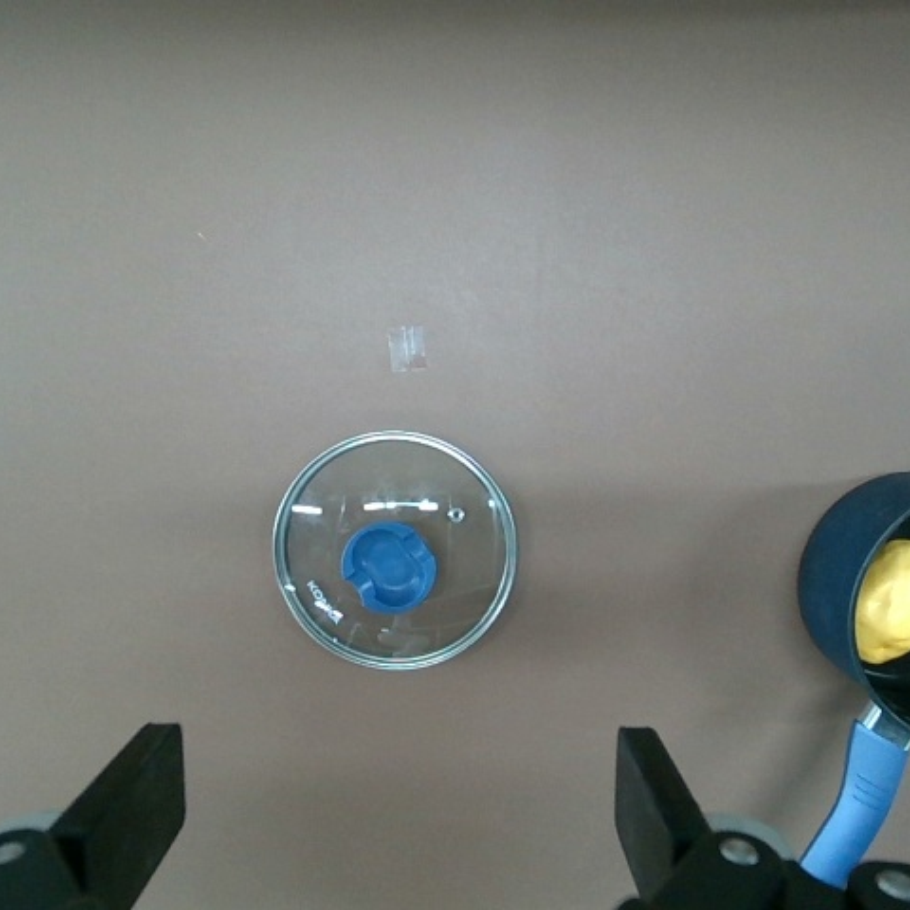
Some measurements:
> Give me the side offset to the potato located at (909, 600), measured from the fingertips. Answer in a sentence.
The left-right offset of the potato located at (909, 600) with respect to the end effector is 30.7cm right.
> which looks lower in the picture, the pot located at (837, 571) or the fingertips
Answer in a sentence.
The fingertips are lower in the picture.
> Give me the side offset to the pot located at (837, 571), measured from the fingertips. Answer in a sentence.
The left-right offset of the pot located at (837, 571) with respect to the end effector is 25.8cm right.
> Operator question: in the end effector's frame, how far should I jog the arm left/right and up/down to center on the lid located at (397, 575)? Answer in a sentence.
The in-plane displacement from the gripper axis to the lid located at (397, 575) amounts to 2.4cm left and 3.6cm down.
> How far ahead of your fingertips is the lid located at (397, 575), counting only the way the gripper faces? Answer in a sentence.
The approach depth from the fingertips to the lid located at (397, 575) is about 30.5cm.
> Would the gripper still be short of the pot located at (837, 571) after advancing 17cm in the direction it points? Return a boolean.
true
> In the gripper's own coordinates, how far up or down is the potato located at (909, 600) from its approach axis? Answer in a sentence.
In the end effector's frame, the vertical correction needed to align with the potato located at (909, 600) is 5.3cm down.
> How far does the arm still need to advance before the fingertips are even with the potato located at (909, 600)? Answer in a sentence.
The gripper's remaining advance to be level with the potato located at (909, 600) is 30.5cm.
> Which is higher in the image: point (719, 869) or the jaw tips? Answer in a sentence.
The jaw tips are higher in the image.
